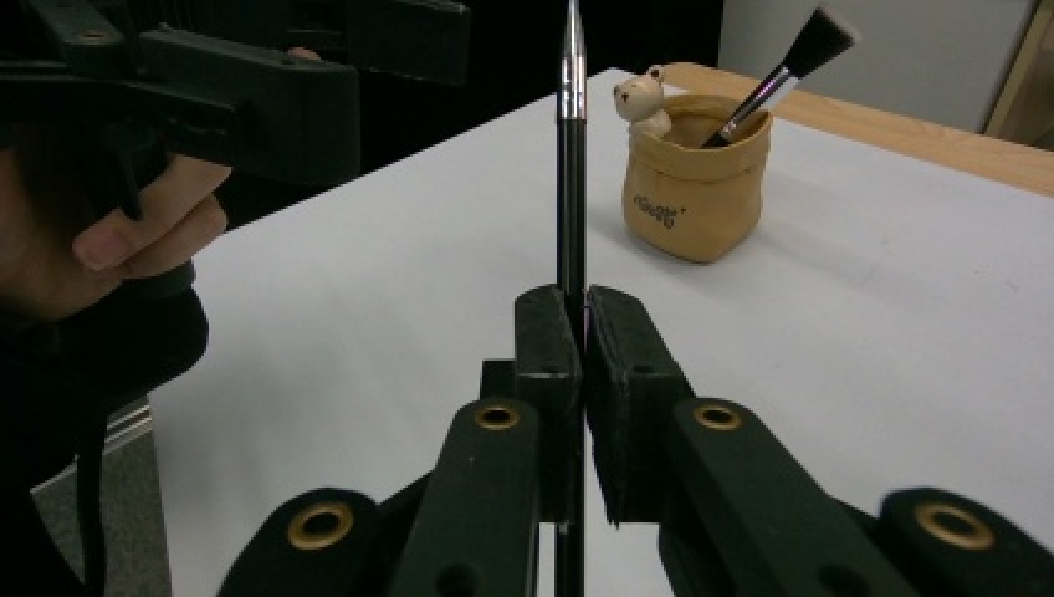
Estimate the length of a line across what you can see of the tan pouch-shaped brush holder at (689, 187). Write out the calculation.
True span ≈ 10.1 cm
Edge pixels: (683, 257), (707, 94)
Apparent span = √((707 - 683)² + (257 - 94)²) = 165 px
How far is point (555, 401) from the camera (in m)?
0.076
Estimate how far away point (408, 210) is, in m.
0.437
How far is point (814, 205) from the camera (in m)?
0.354
